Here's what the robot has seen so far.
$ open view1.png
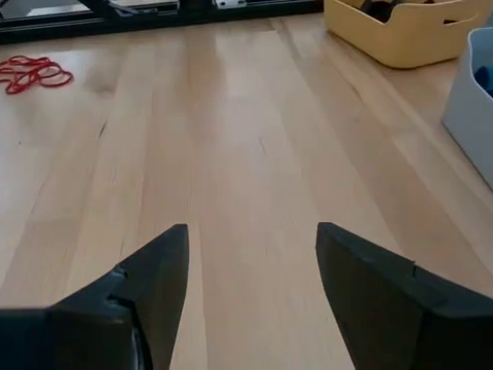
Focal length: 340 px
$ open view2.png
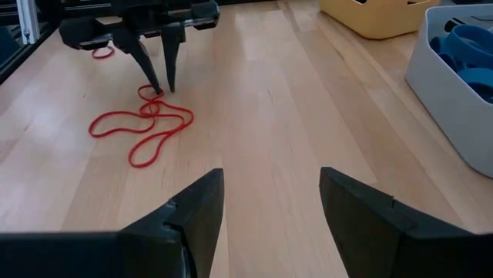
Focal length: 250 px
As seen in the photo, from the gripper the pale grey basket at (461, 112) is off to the right.
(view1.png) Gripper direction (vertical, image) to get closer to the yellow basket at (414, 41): up.
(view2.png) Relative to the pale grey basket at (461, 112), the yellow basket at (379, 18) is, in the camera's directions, 0.00 m to the left, 0.16 m up and 0.14 m forward.
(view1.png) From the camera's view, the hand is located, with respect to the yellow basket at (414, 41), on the left.
